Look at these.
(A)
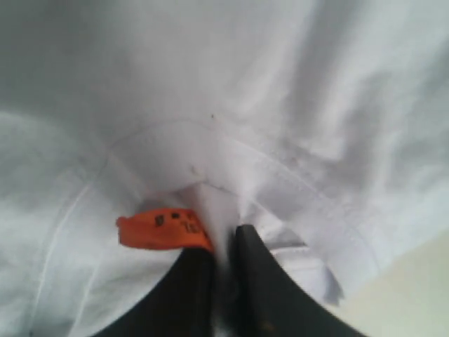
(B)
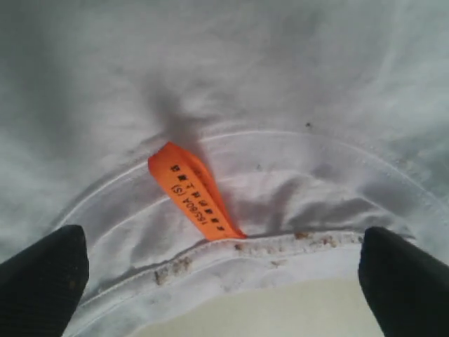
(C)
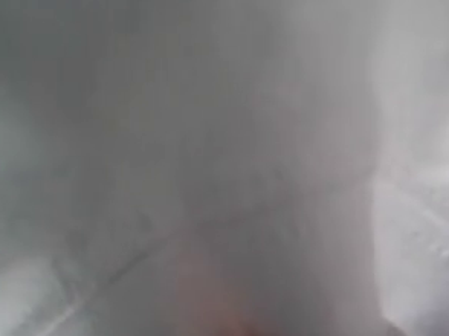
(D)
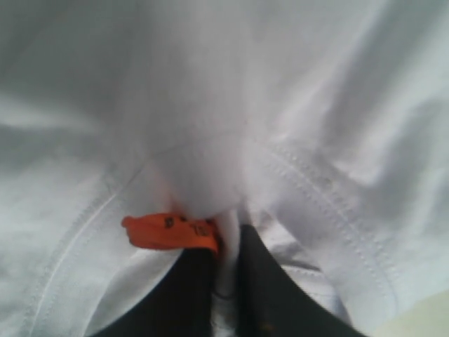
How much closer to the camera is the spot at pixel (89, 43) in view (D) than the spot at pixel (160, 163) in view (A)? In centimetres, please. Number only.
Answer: 2.2
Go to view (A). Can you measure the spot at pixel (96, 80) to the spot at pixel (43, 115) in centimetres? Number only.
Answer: 2.0
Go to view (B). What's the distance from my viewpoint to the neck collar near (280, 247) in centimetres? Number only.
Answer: 14.2
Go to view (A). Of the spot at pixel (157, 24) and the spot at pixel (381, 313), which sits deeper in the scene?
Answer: spot at pixel (381, 313)
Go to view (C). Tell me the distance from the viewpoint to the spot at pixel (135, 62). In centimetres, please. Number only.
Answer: 10.8
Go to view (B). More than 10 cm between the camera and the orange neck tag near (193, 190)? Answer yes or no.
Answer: yes
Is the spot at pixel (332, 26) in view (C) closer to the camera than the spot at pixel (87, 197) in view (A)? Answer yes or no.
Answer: yes
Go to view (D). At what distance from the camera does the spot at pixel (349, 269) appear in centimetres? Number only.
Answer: 12.3
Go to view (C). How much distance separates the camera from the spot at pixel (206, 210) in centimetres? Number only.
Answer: 11.2
